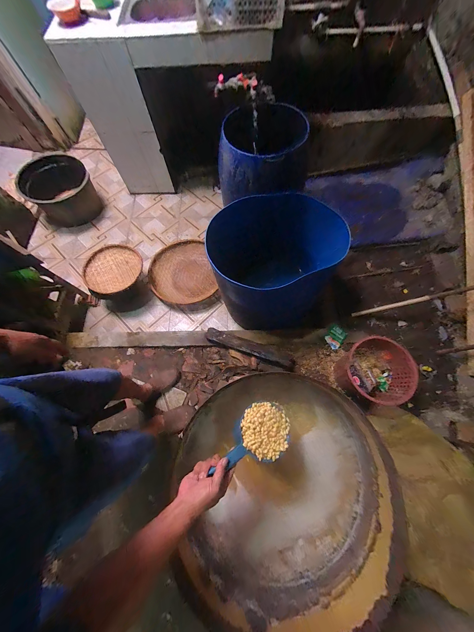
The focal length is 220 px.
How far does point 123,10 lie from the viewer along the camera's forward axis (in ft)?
4.090

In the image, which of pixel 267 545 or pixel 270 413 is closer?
pixel 270 413

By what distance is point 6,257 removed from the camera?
1.018m

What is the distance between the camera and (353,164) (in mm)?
1441

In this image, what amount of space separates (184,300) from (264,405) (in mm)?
1163

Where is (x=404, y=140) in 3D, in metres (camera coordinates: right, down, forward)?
(1.020, -1.069, 1.317)

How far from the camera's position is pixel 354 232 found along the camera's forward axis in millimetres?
1404

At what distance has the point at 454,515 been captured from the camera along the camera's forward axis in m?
0.888

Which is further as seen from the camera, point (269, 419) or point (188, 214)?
point (188, 214)

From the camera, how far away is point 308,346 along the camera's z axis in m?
1.252

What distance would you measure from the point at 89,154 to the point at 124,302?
1637 millimetres

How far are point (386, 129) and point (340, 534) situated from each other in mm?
1950

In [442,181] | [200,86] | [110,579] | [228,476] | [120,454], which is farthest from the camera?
[442,181]

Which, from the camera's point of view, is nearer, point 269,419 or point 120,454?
point 269,419

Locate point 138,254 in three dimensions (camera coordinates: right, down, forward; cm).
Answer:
(-67.8, -42.2, 149.1)

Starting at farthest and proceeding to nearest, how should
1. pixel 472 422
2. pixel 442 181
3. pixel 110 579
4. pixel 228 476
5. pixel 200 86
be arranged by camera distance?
pixel 442 181 > pixel 200 86 > pixel 472 422 > pixel 228 476 > pixel 110 579

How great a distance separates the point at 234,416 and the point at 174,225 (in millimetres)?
1616

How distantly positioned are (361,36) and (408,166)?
2.546 feet

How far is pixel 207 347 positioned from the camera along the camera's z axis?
4.205 feet

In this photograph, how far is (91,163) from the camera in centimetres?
205.0

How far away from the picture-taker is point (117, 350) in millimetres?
1293

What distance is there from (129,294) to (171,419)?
3.111 ft

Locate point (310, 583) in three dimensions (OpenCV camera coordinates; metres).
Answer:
(0.206, 0.749, 0.605)
